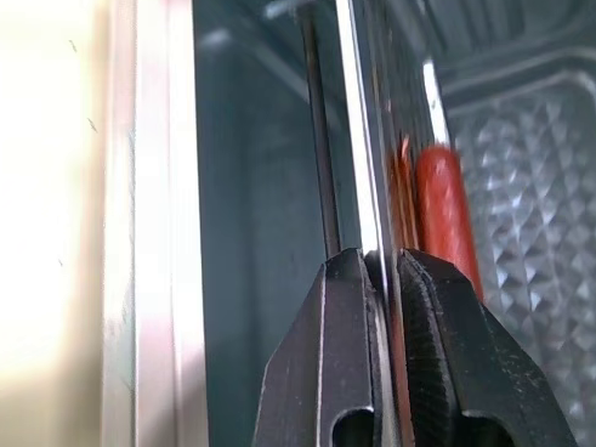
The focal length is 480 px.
From where this photo was taken, how far away is the spot at pixel x=442, y=407?
Answer: 0.060 m
Relative to the camera, is the spot at pixel x=475, y=382 farther off than the spot at pixel x=532, y=62? Answer yes or no.
Answer: No
what depth is the spot at pixel x=562, y=267 at
Answer: 0.234 m
Tell me the distance from the viewpoint to the spot at pixel x=130, y=317.
Answer: 0.110 m
How far into the scene is the spot at pixel x=585, y=298, counting from the camera?
Answer: 0.231 m
I need to know if the spot at pixel x=540, y=72 is closer than 0.3 m to the camera. Answer yes or no.
Answer: Yes
Say how far the spot at pixel x=532, y=62 is from the spot at pixel x=585, y=298.
Answer: 0.124 m
